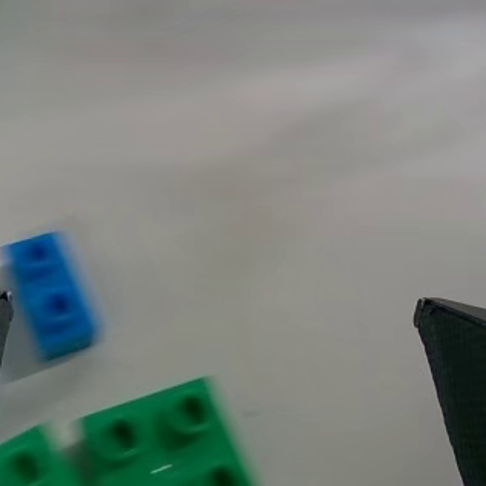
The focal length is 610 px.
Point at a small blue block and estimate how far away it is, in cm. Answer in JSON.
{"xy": [52, 299], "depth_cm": 15.1}
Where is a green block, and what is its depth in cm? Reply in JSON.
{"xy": [170, 483], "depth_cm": 12.9}
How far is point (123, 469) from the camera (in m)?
0.13
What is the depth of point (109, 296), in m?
0.16
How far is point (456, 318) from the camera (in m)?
0.09
